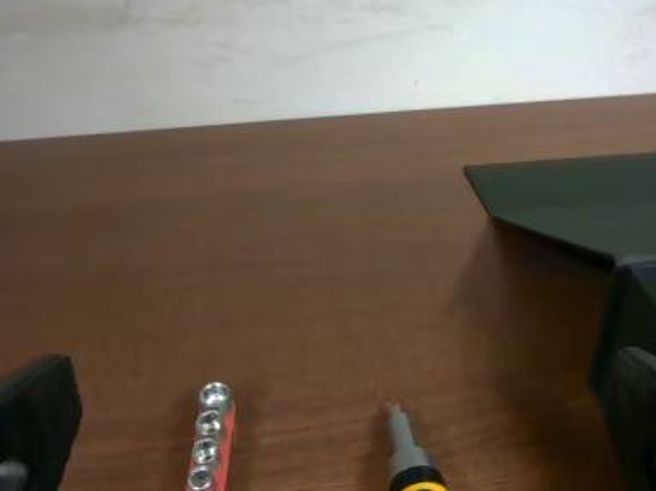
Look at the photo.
- From the camera's point of view, which way should the gripper move to get away from the socket rail near (212, 431), right or left?
= right
- Suppose a fan blew on the socket rail near (212, 431) from the side that faces away from the centre of the picture. Which way would it get pushed, right or left?
= right
